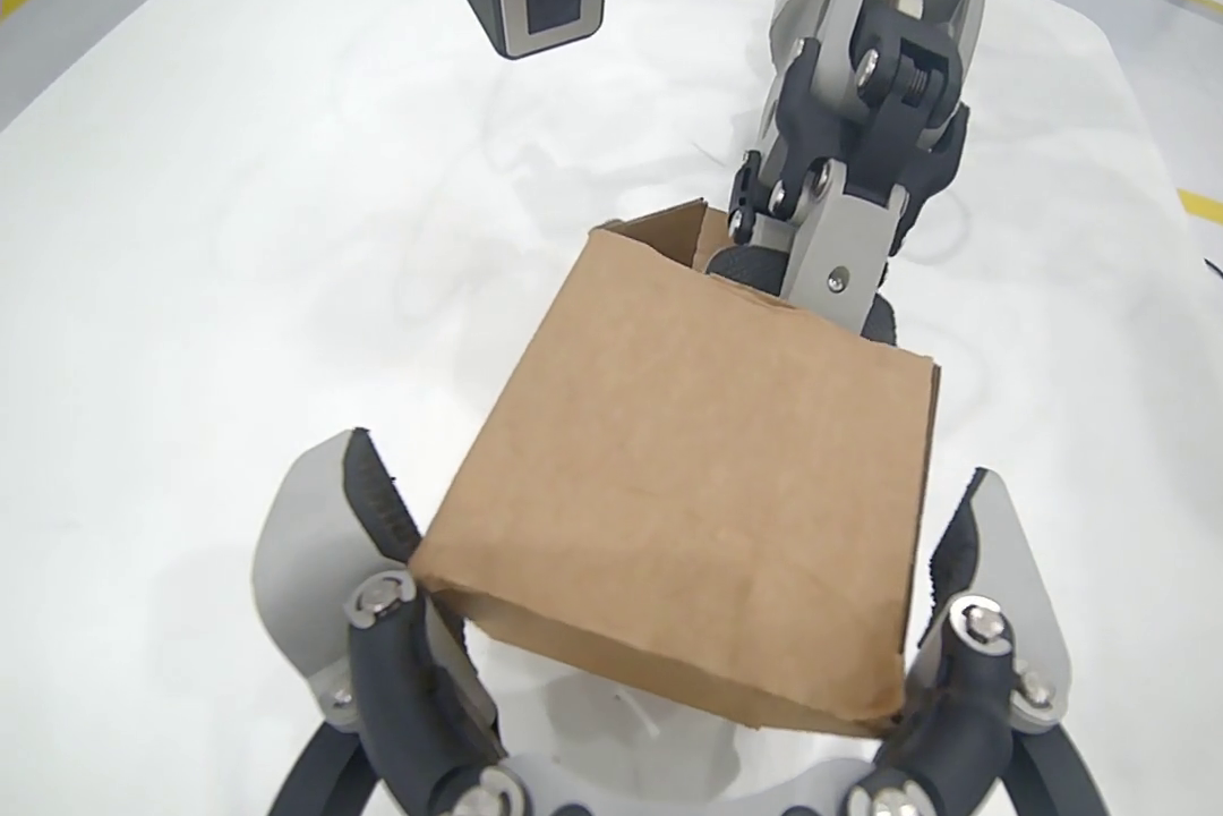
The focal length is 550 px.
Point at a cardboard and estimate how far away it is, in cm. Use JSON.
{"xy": [682, 504], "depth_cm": 9.3}
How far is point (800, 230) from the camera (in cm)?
13.4
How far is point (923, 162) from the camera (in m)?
0.13
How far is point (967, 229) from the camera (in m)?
0.27
